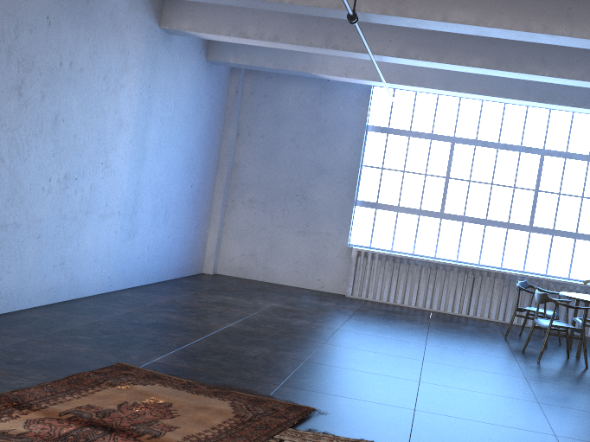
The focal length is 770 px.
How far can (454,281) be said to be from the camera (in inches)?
503

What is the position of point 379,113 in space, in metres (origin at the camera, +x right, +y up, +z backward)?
(1.47, 1.87, -13.37)

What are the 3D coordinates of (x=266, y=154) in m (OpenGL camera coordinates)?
(-0.51, 1.17, -13.64)

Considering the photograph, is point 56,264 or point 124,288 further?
point 124,288

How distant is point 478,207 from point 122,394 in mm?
9059

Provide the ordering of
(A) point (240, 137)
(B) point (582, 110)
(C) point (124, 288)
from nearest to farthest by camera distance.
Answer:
(C) point (124, 288) → (B) point (582, 110) → (A) point (240, 137)

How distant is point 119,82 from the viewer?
9351 millimetres

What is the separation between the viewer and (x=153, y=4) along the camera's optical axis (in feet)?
32.7

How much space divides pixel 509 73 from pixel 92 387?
21.4ft

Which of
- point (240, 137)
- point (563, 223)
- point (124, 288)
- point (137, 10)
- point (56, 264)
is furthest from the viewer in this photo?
point (240, 137)

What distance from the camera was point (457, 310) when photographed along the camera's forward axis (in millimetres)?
12754

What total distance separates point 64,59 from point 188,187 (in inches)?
172

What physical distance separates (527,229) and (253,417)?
29.3 ft

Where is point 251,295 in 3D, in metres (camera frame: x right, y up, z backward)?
(-0.65, -1.12, -11.53)

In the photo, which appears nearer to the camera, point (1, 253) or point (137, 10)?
point (1, 253)

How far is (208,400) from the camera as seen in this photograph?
5.34 m

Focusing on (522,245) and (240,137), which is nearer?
(522,245)

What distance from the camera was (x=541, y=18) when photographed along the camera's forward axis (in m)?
7.41

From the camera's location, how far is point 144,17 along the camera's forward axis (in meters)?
9.75

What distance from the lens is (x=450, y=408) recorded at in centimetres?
618

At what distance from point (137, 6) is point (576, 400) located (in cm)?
674

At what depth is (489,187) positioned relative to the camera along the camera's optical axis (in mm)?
12997

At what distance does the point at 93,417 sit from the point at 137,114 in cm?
595
